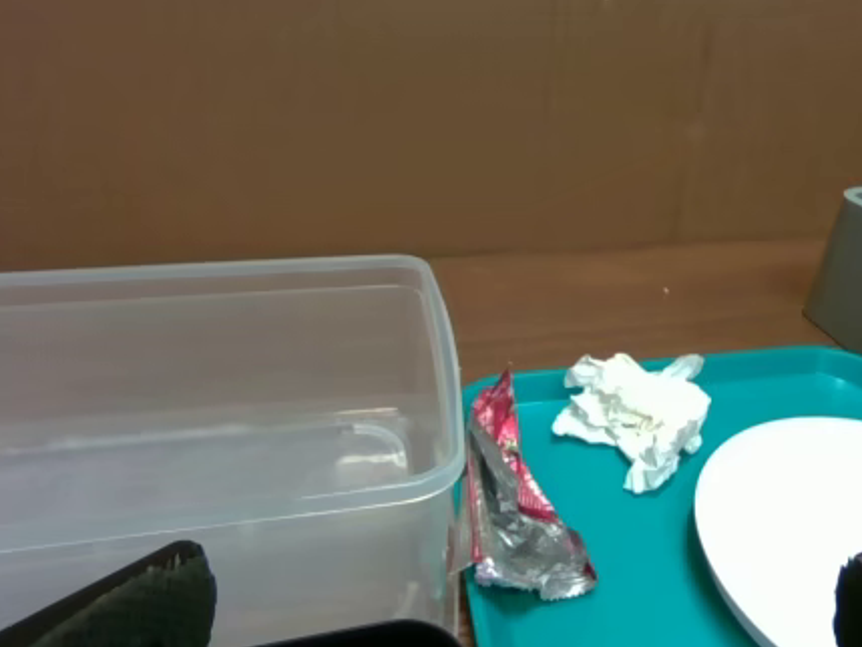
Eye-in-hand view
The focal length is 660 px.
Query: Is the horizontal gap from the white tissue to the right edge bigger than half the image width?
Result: No
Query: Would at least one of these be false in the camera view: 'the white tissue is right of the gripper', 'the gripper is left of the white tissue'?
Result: No
